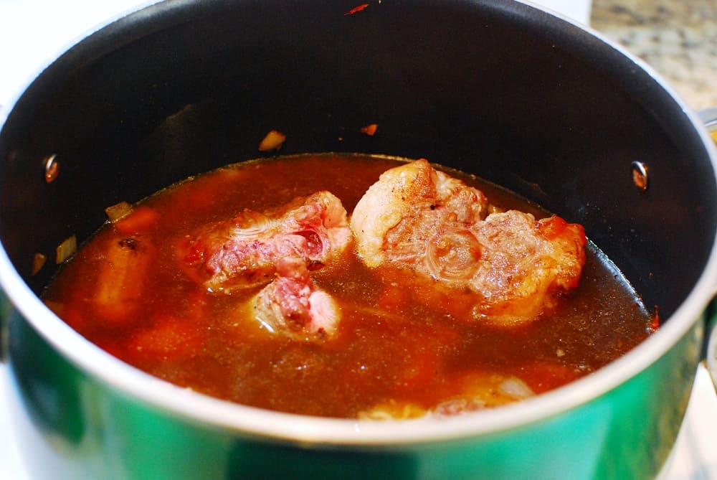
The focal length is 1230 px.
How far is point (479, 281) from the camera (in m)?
0.46
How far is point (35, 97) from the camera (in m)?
0.42
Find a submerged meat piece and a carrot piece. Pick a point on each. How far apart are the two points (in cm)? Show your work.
Submerged meat piece: pixel (467, 243), depth ≈ 46.3 cm
Carrot piece: pixel (138, 221), depth ≈ 50.2 cm
Offset across the image ≈ 13.1 cm
Depth offset = 50.2 - 46.3 = 3.9 cm
Distance = √(offset across the image² + depth offset²) = √(13.1² + 3.9²) = 13.7 cm
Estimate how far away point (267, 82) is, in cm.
51.9
